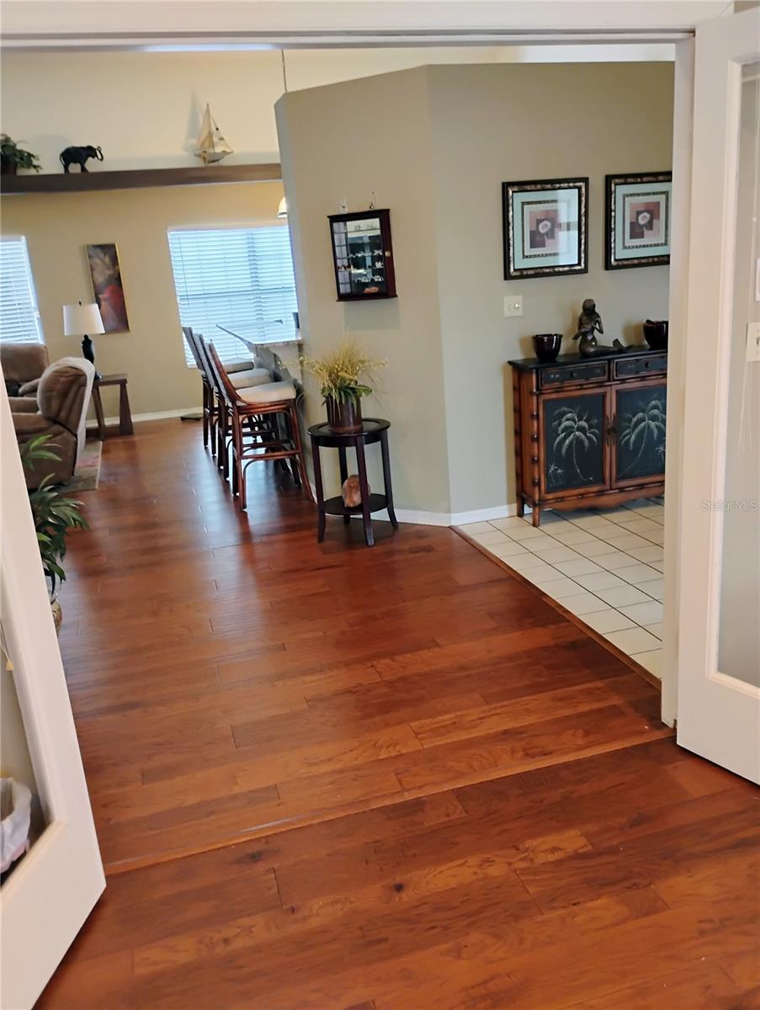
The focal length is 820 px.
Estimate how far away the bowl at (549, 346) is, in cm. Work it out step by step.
Edges: (532, 344), (561, 344)
Physical size ~ 16.1 cm
Size in pixels = 561 - 532 = 29 px
Depth = focal length * physical size / size in pixels = 820 * 16.1 / 29 = 455.2 cm
